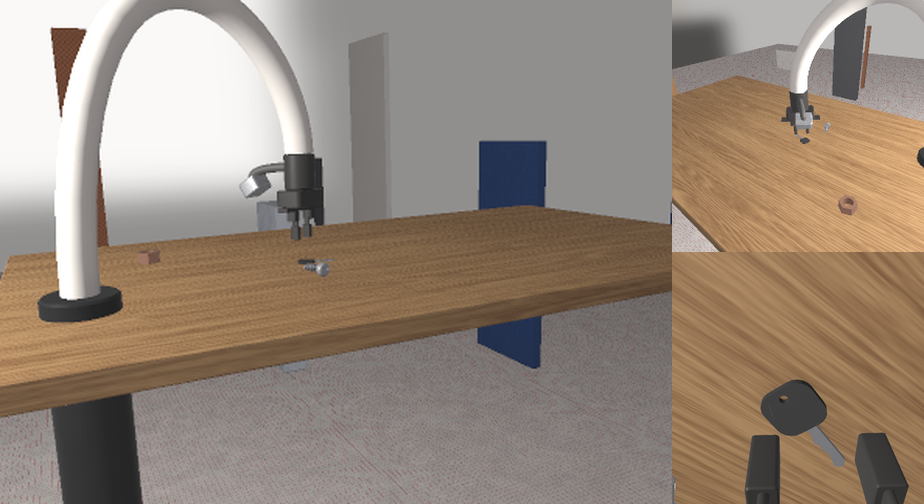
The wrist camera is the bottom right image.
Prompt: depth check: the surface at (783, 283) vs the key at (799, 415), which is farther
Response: the key at (799, 415)

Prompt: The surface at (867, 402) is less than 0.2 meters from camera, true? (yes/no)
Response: yes

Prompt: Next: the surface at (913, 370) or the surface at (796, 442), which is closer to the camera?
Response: the surface at (913, 370)

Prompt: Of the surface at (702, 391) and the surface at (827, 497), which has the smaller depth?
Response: the surface at (702, 391)

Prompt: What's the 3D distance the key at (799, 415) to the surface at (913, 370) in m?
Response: 0.051 meters

